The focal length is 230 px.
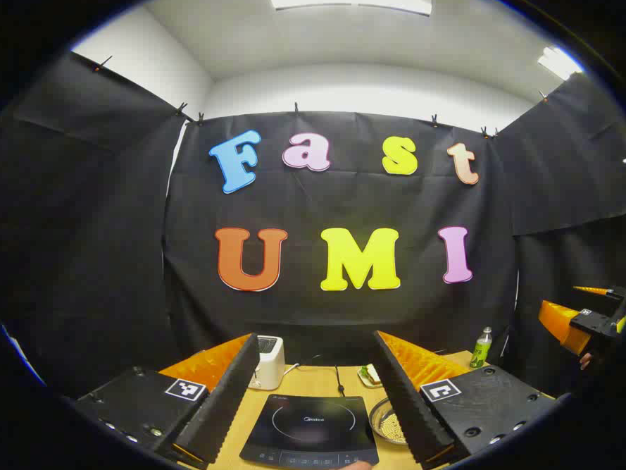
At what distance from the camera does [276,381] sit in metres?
0.553

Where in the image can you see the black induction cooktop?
[310, 432]

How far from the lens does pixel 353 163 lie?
98.2 centimetres

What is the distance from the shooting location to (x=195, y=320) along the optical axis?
810mm

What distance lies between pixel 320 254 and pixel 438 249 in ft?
1.734

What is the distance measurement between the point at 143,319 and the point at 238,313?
413mm

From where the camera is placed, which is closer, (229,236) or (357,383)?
(357,383)

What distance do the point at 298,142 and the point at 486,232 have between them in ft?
3.485

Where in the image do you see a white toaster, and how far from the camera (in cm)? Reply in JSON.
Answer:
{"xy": [267, 361], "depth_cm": 54.0}

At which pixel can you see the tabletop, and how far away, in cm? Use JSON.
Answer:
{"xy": [309, 379], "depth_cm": 64.8}

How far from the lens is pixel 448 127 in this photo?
1.009 metres

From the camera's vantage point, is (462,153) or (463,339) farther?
(462,153)

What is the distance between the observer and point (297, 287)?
0.894m

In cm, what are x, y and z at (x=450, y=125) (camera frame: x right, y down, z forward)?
(85.2, -79.1, 106.0)

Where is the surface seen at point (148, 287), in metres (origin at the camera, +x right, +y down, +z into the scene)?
(-0.661, 0.235, 0.701)

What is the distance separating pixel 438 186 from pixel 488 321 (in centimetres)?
82.7

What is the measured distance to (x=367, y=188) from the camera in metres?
0.961

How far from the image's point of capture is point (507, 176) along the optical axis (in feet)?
2.861

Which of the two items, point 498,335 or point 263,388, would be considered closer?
point 263,388

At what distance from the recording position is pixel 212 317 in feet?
2.684
